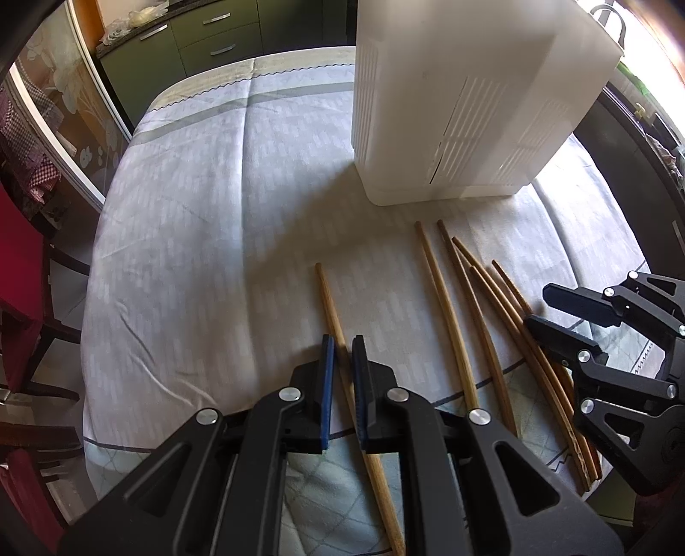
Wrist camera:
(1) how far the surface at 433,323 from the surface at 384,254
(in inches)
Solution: about 1.9 inches
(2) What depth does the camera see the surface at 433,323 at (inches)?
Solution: about 5.3 inches
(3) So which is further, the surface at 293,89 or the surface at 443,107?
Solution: the surface at 293,89
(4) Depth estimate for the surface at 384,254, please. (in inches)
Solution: about 5.8 inches
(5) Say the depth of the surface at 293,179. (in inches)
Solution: about 6.6 inches
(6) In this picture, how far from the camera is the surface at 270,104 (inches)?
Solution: about 8.0 inches
